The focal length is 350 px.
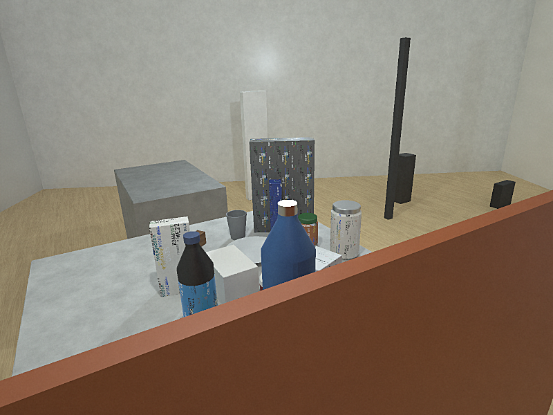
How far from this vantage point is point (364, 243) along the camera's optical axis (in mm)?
2650

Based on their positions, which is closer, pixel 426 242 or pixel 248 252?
pixel 426 242

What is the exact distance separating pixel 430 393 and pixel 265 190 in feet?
2.609

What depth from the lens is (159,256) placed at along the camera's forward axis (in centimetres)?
80.8

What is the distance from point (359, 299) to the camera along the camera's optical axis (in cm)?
28.6

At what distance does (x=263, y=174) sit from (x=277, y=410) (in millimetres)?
869

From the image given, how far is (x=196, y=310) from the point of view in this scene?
67.0 cm

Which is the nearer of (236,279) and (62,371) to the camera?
(62,371)

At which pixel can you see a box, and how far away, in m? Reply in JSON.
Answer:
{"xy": [168, 251], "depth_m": 0.811}

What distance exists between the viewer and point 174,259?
822mm

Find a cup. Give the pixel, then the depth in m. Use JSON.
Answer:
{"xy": [236, 223], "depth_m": 1.095}

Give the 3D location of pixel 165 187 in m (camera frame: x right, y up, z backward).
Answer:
(-0.607, 0.108, -1.919)

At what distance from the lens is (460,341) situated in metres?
0.403

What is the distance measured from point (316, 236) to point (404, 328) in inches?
27.07

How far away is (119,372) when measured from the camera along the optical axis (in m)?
0.198

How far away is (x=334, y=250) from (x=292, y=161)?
1.002ft

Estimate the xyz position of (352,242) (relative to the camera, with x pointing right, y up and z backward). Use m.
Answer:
(0.211, -0.096, -0.968)

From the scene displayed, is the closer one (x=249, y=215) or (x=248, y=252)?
(x=248, y=252)

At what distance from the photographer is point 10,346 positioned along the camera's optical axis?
1.718 meters
